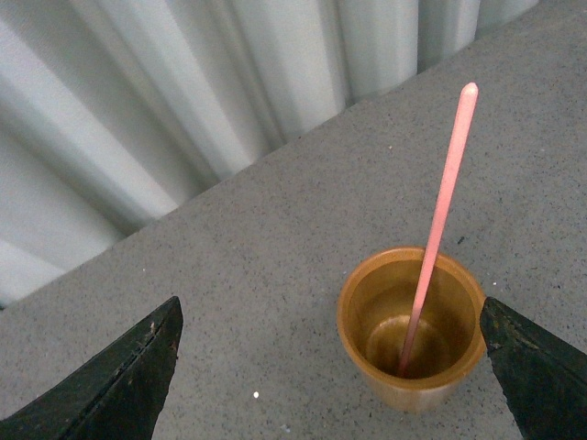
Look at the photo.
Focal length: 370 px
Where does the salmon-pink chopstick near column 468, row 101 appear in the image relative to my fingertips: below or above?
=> above
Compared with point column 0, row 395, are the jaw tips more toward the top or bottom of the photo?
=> top
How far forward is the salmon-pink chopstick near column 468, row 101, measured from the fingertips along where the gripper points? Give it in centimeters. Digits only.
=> 9.8
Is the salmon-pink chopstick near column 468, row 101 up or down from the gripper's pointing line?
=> up
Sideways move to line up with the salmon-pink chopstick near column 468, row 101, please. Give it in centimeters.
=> right: 7.2
